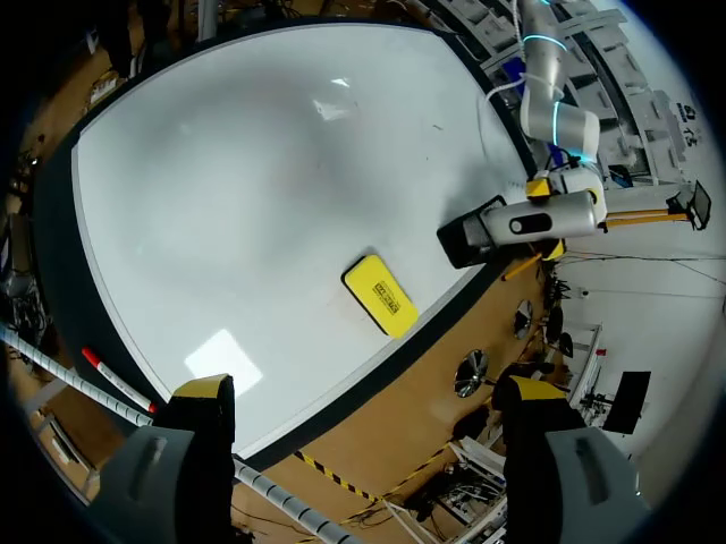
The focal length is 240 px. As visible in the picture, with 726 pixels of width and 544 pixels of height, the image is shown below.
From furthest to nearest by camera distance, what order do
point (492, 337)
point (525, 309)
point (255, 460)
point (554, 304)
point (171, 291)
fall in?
1. point (554, 304)
2. point (525, 309)
3. point (492, 337)
4. point (255, 460)
5. point (171, 291)

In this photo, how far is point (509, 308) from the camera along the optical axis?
1.750 meters

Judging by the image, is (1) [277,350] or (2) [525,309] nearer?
(1) [277,350]

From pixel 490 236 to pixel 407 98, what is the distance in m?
0.289

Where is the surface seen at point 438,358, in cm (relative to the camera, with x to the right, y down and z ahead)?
(43.6, 51.2, 140.3)

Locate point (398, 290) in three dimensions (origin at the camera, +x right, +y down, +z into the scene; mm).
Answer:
(37, 17, 301)

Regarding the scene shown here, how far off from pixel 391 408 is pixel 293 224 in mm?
1317

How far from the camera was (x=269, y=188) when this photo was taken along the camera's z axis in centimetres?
25.5

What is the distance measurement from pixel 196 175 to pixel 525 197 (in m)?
0.686

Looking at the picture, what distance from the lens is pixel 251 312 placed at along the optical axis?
25.0 cm

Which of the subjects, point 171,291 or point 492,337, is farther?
point 492,337

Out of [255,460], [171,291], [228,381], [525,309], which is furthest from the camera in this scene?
[525,309]

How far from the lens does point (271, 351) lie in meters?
0.260

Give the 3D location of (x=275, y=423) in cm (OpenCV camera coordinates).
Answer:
(-12.5, 19.5, 25.8)

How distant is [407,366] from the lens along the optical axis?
34.9 cm

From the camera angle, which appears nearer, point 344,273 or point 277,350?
point 277,350

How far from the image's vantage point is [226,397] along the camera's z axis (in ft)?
0.230

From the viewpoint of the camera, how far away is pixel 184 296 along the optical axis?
21.3 cm

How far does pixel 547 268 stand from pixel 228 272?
276.4 centimetres

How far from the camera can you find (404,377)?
4.242 ft

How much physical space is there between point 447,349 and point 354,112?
144.0 cm

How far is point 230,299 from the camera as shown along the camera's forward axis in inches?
9.41

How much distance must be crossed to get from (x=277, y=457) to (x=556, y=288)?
291.4cm
